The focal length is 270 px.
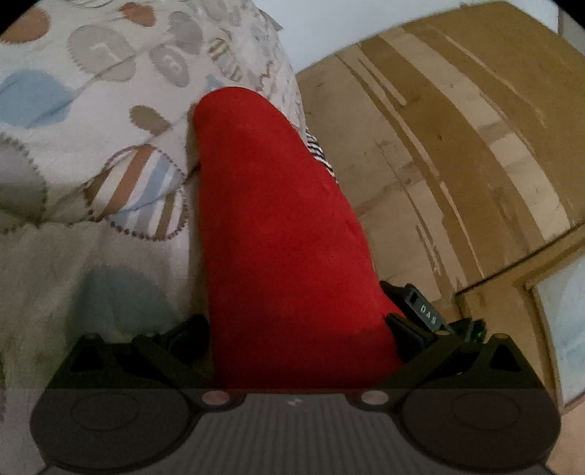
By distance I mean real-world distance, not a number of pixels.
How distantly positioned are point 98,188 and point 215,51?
310 millimetres

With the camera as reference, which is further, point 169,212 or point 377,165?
point 377,165

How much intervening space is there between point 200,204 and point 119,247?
2.76 inches

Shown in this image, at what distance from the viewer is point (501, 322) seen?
1.940 ft

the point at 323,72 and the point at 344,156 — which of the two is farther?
the point at 323,72

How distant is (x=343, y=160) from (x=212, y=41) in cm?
77.3

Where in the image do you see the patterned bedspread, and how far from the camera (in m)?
(91, 110), 0.110 m

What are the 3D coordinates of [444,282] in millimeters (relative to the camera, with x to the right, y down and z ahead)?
(438, 87, 708)

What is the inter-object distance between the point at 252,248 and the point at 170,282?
0.048m

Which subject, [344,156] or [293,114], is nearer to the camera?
[293,114]

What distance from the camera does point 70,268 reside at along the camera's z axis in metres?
0.086

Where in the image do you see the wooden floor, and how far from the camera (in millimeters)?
(457, 146), 770 millimeters

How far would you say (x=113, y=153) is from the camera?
0.399 feet

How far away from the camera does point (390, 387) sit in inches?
2.58

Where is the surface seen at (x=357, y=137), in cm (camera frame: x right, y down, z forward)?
(24.7, -46.0, 98.8)

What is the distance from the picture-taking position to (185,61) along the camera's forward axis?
0.735 ft

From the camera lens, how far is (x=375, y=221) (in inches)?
34.14

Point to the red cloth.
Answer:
[278, 227]

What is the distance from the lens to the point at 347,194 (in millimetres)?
945

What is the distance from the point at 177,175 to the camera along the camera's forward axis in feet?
0.564
